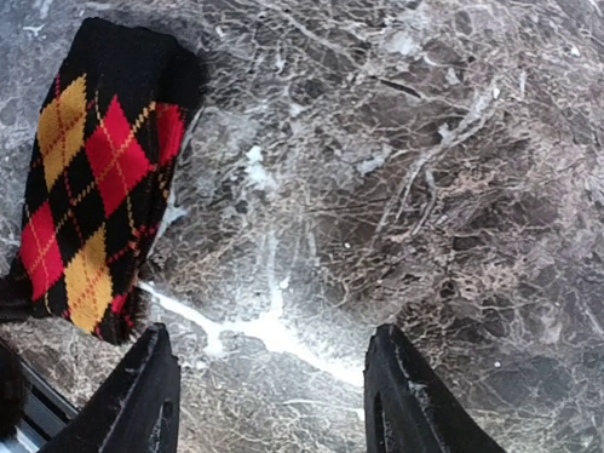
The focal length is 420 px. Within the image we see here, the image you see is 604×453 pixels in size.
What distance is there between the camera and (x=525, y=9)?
0.14m

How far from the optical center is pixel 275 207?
0.17 m

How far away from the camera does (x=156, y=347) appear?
0.230 ft

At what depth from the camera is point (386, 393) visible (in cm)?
7.3

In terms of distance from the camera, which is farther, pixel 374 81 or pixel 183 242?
pixel 183 242

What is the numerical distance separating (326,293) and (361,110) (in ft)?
0.25

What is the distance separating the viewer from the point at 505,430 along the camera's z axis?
0.528 feet

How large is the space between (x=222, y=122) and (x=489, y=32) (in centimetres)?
12.0

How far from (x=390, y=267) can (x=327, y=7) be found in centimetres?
11.0

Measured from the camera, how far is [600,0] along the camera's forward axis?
0.14 m

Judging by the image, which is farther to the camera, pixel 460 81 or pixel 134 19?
pixel 134 19

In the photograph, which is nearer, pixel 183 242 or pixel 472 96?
pixel 472 96

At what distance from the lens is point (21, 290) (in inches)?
7.00

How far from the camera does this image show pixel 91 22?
15.4 centimetres

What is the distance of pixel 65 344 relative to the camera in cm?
19.6

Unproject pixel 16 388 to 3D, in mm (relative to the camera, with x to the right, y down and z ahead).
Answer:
(-79, 47, 92)

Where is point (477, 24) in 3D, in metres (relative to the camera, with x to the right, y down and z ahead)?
(0.074, -0.082, 0.147)

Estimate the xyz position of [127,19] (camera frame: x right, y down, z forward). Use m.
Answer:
(-0.084, -0.101, 0.172)

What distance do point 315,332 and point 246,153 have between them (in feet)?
0.26

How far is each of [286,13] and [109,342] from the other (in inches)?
6.70
